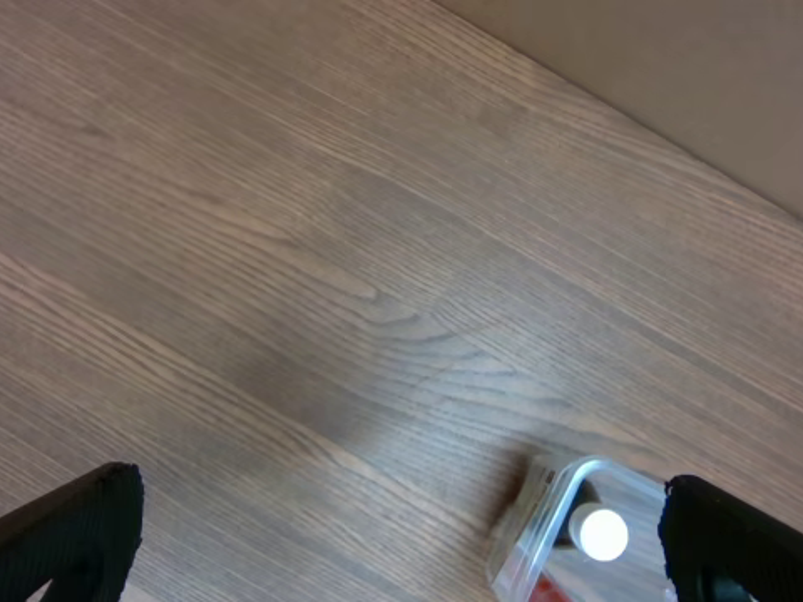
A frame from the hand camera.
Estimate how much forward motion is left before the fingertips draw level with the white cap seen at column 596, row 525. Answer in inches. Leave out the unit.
6.4
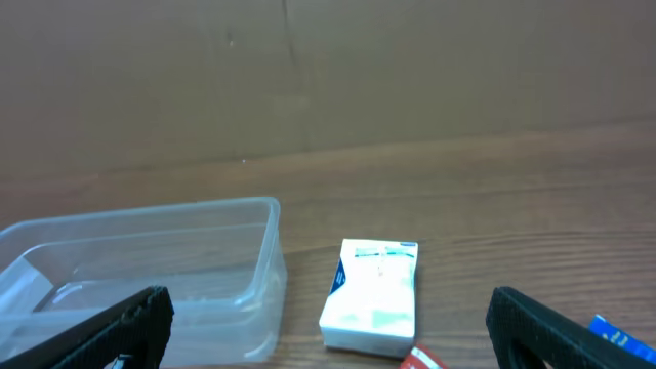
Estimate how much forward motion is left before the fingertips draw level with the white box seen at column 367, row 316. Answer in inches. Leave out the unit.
5.5
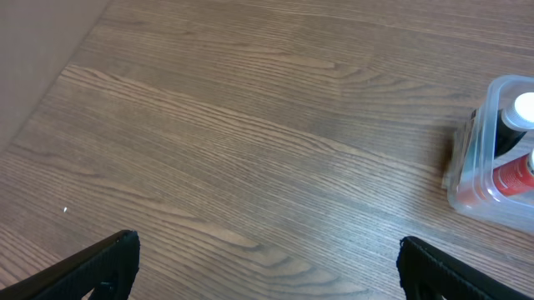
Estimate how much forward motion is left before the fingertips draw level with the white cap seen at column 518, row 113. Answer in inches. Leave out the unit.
6.0
